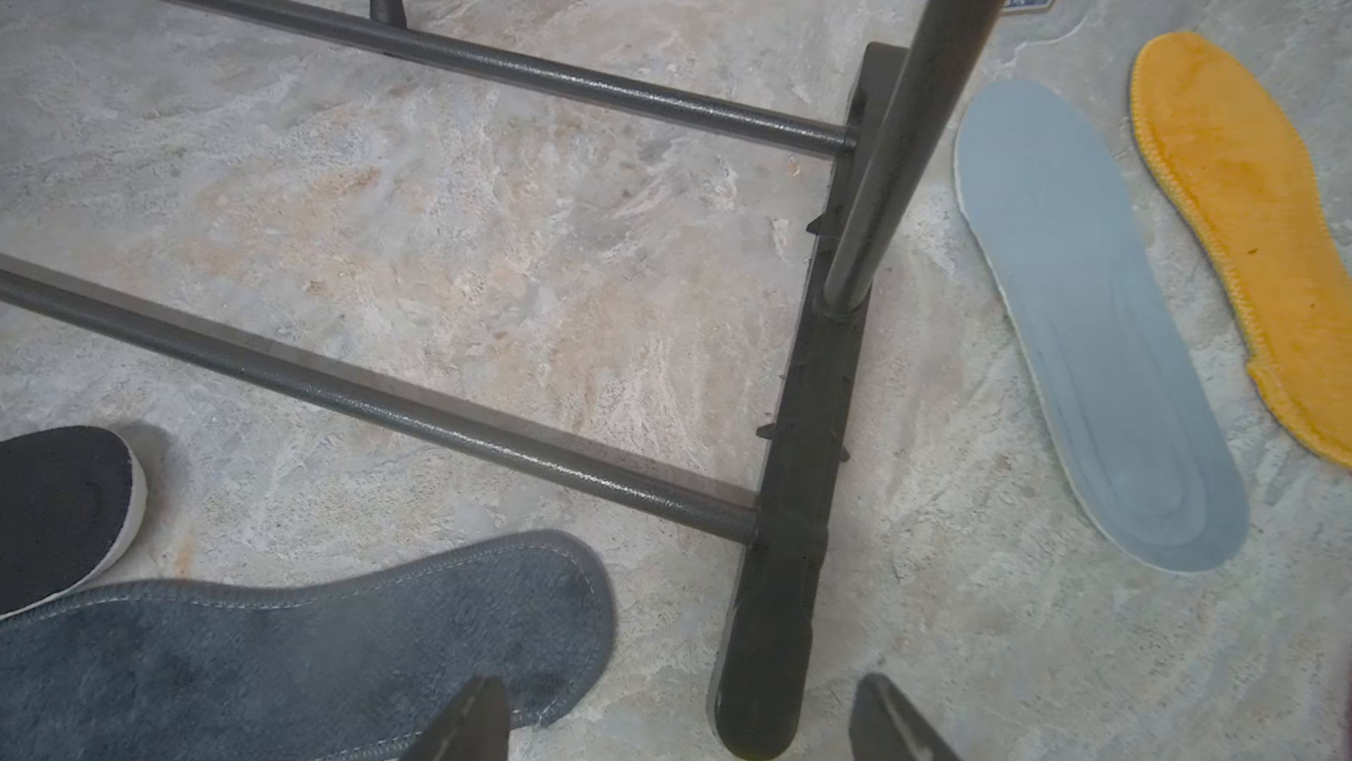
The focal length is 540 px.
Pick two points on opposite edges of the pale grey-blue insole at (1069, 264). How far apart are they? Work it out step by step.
Physical size ≈ 25.2 cm
Edge pixels: (997, 82), (1190, 571)
Size in the image = sqrt((1190 - 997)^2 + (571 - 82)^2) = 526 px
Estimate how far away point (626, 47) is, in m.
0.322
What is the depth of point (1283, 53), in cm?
32.8
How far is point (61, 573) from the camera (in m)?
0.202
